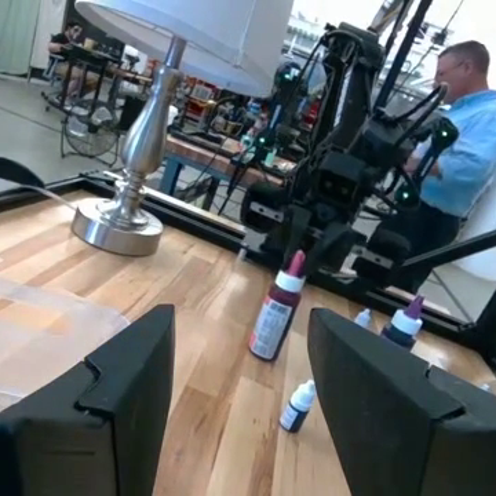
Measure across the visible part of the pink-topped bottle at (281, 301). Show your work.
Actual size: about 12.3 cm
Edge pixels: (259, 357), (302, 251)
Size in pixels = sqrt((302 - 259)^2 + (357 - 251)^2) = 114 px
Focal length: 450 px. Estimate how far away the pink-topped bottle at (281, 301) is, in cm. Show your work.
Depth = focal length * actual size / size in pixels = 450 * 12.3 / 114 = 48.6 cm
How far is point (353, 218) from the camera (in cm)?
50.5
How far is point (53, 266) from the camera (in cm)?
51.3
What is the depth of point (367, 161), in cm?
51.7
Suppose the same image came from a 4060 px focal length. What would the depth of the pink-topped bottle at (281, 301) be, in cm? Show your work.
Depth = focal length * actual size / size in pixels = 4060 * 12.3 / 114 = 438.1 cm
